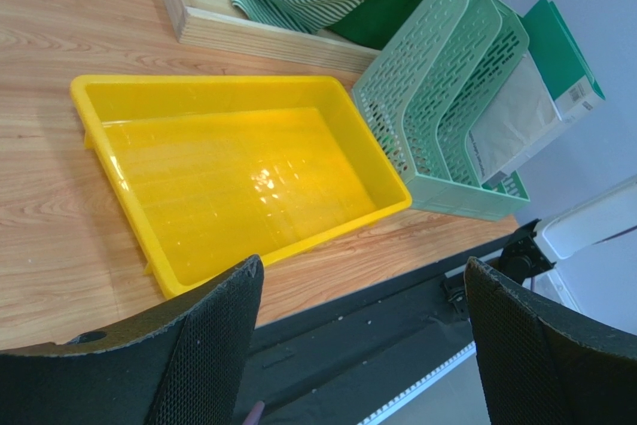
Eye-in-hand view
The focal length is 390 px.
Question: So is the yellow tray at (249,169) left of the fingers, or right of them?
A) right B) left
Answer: B

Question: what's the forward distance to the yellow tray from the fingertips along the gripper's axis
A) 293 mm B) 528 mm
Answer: A

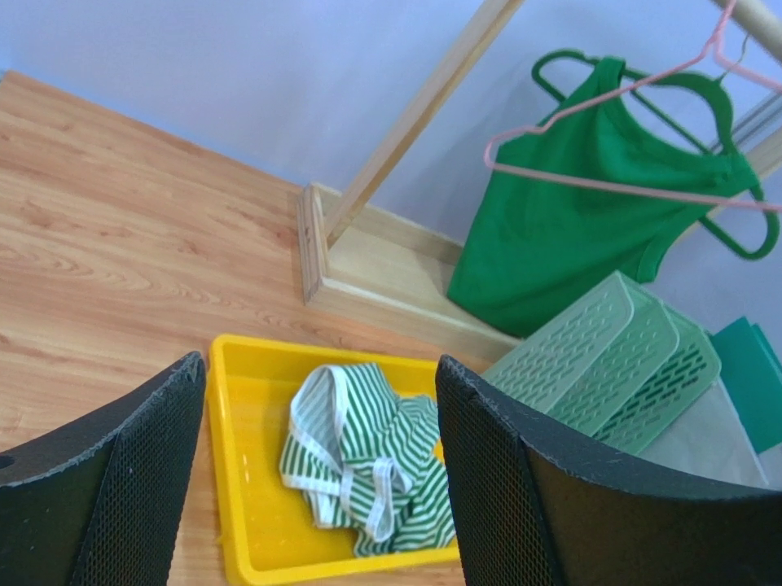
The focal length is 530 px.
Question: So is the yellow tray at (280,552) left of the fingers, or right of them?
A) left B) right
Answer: A

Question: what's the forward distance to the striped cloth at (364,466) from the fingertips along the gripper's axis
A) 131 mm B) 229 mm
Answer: A

